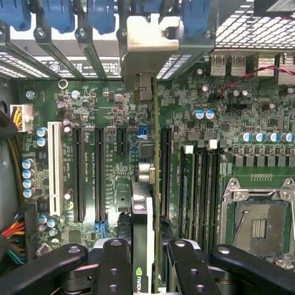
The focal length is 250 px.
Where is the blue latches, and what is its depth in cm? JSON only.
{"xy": [58, 7], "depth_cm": 10.5}
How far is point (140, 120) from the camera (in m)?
0.23
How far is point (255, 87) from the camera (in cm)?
23.2
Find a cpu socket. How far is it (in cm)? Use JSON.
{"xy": [257, 222], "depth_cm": 24.4}
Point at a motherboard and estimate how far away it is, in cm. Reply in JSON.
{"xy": [181, 105], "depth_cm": 23.3}
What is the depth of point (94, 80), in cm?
22.8
